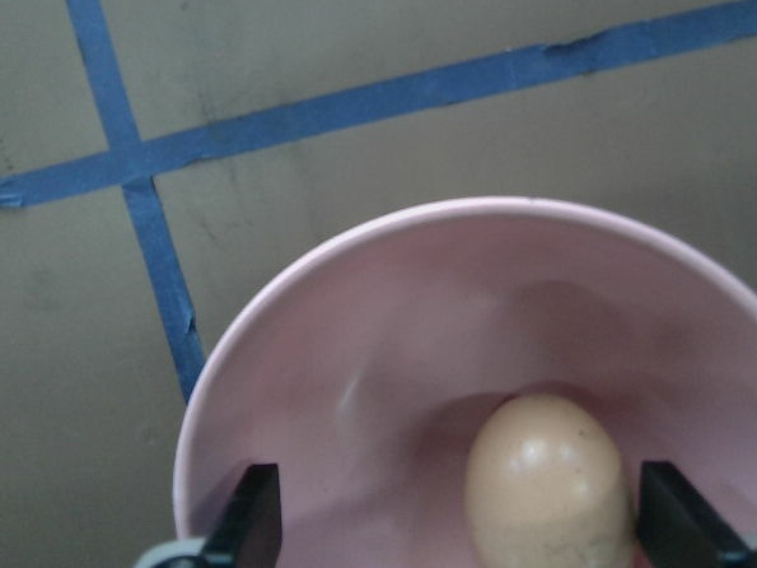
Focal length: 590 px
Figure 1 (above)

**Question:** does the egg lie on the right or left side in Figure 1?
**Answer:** right

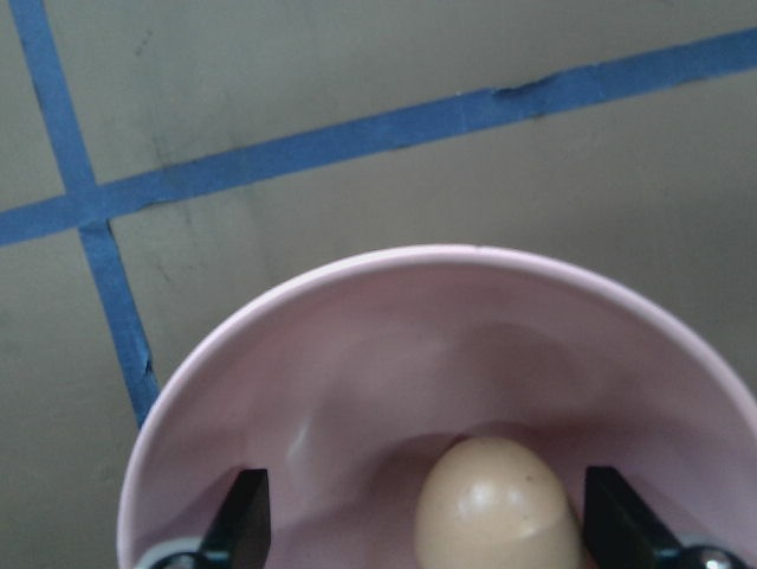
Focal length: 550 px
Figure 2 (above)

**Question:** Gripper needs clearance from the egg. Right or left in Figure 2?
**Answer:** left

